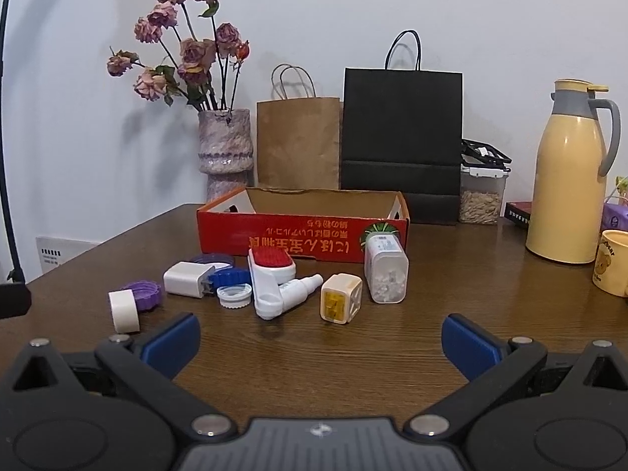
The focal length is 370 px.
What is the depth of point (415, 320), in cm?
38.6
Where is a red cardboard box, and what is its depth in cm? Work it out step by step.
Location: (322, 225)
Opposite edges: (197, 222), (407, 227)
Apparent span = sqrt((407 - 197)^2 + (227 - 222)^2) = 210 px
Physical span: about 32.1 cm
Distance from the camera = focal length * physical span / apparent span = 370 * 32.1 / 210 = 56.6 cm
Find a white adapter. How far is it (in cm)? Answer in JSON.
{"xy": [186, 279], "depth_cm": 42.2}
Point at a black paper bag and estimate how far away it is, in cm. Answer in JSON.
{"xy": [402, 119], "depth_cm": 72.8}
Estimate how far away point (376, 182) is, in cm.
76.7
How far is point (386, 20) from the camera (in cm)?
76.8
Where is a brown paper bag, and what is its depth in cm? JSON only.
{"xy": [297, 130], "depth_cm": 81.7}
